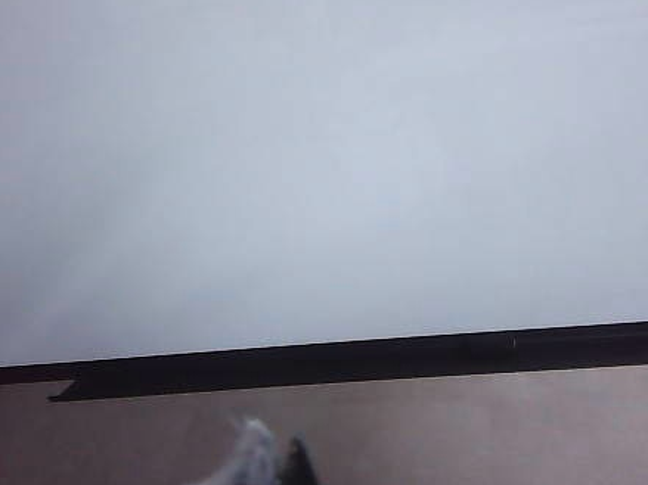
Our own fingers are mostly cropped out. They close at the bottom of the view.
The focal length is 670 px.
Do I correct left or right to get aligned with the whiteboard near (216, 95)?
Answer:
left
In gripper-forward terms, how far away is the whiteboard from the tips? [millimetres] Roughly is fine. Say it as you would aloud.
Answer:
three hundred twenty-seven millimetres
